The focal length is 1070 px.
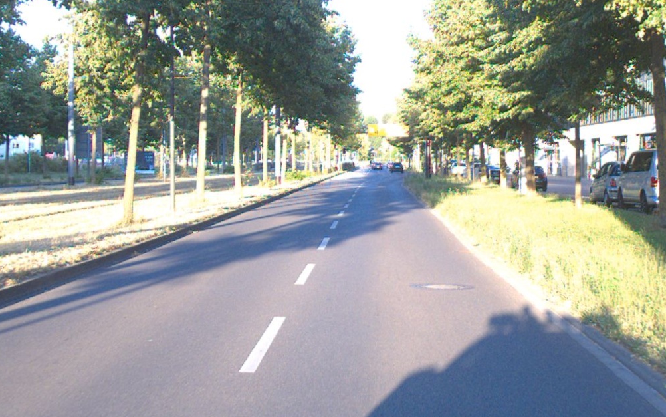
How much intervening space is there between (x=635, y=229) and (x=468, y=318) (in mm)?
13940

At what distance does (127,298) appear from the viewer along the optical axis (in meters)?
12.5

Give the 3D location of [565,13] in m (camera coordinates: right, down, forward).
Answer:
(5.49, -4.39, 24.97)

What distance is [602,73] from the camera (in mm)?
26490

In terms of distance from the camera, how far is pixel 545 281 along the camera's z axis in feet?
44.4

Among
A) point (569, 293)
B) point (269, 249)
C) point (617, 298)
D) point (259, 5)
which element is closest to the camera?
point (617, 298)

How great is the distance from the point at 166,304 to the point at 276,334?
97.1 inches

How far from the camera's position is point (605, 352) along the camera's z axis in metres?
8.86

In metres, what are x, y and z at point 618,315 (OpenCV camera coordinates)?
(2.73, 0.98, 10.18)

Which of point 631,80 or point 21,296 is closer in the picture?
point 21,296

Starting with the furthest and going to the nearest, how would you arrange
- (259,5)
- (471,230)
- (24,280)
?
(259,5) > (471,230) > (24,280)

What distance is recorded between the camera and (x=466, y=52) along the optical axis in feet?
131

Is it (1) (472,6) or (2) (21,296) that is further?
(1) (472,6)

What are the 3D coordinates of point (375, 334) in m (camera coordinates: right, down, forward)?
(0.39, 1.09, 9.80)

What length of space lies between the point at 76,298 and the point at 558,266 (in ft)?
20.6

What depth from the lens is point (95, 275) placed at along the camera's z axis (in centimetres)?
1498

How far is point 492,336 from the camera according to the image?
388 inches

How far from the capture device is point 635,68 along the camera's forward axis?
24310 millimetres

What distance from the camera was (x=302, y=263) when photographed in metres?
17.1

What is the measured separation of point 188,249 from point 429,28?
25.9 metres

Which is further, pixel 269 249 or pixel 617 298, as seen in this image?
pixel 269 249

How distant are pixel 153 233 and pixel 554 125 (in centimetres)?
2372

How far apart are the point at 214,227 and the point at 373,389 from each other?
59.4ft
